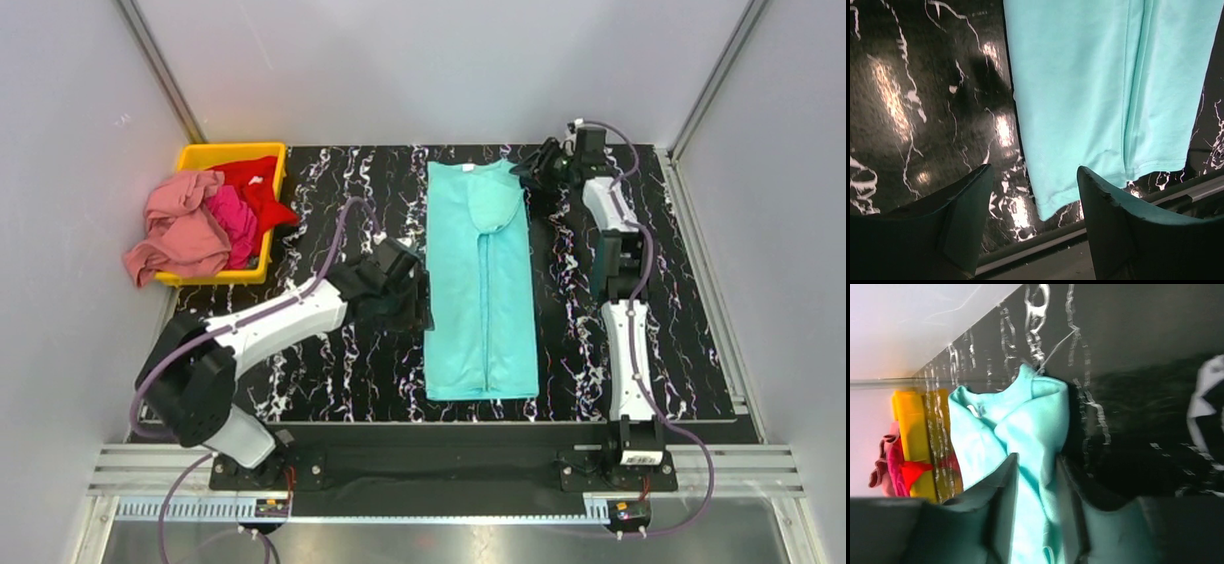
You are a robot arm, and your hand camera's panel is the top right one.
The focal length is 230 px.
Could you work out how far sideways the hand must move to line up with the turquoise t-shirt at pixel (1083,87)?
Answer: Looks like 4.4 centimetres right.
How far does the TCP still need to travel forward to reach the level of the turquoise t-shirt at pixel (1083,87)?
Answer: 9.5 centimetres.
